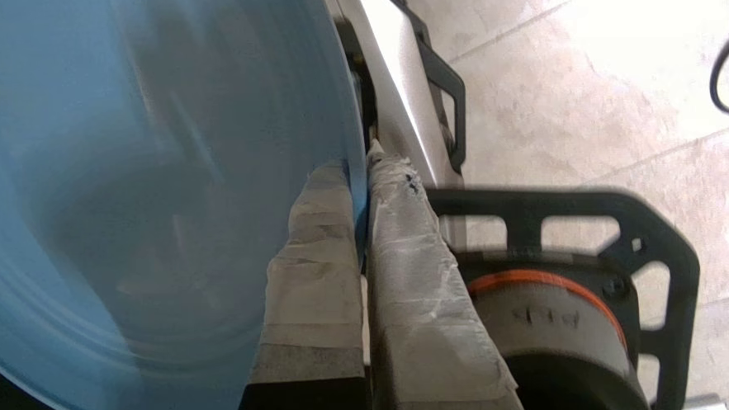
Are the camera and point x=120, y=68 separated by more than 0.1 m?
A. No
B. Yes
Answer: B.
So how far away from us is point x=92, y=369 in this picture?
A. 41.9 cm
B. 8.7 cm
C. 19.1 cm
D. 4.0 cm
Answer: C.
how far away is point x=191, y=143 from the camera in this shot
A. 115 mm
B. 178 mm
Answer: B.
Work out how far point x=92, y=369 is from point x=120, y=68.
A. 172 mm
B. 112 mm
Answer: B.
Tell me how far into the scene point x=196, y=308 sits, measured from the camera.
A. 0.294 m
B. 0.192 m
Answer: B.
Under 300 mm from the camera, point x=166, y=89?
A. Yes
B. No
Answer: A.
